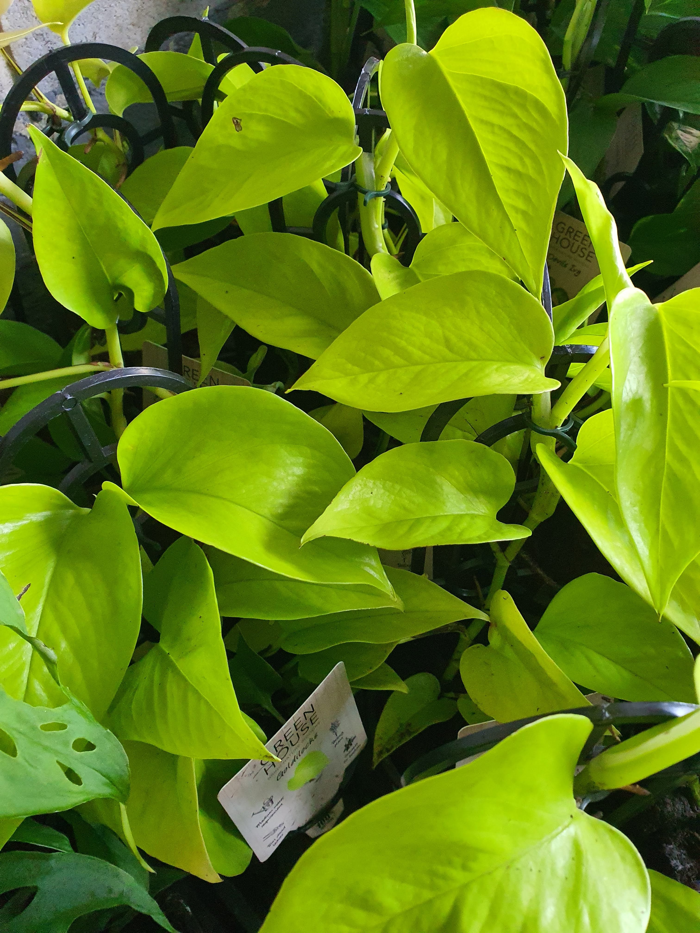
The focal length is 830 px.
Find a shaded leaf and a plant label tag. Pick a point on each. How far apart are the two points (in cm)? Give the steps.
Shaded leaf: at (410, 714), depth ≈ 53.4 cm
Plant label tag: at (297, 768), depth ≈ 46.0 cm
Difference in the image plane ≈ 6.9 cm
Depth difference = 53.4 - 46.0 = 7.4 cm
Total distance = √(difference in the image plane² + depth difference²) = √(6.9² + 7.4²) = 10.1 cm
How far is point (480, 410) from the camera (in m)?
0.50
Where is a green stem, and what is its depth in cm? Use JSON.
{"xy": [116, 392], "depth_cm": 48.1}
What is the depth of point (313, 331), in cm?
48.2
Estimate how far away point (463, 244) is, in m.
0.48
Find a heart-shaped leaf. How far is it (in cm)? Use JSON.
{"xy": [480, 144], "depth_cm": 37.3}
